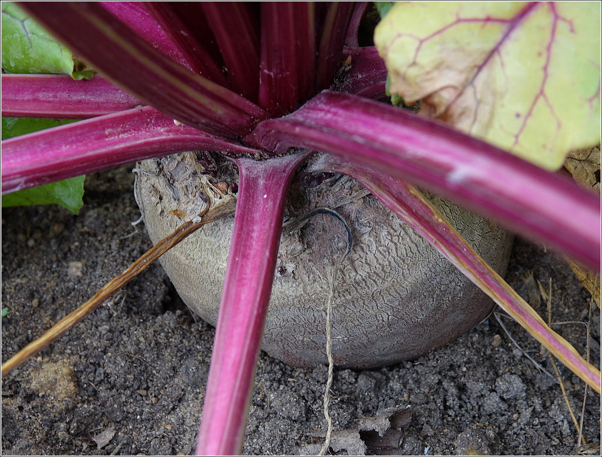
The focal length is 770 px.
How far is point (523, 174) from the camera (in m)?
0.13
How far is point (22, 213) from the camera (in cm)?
26.5
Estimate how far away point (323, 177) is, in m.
0.19
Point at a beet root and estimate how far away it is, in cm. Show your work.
Location: (367, 279)
Opposite edges: (144, 216), (490, 309)
Size in the image = √((490 - 144)² + (309 - 216)²) = 358 px
Real size ≈ 9.3 cm
Depth = focal length × real size / size in the image = 770 × 9.3 / 358 = 20.0 cm
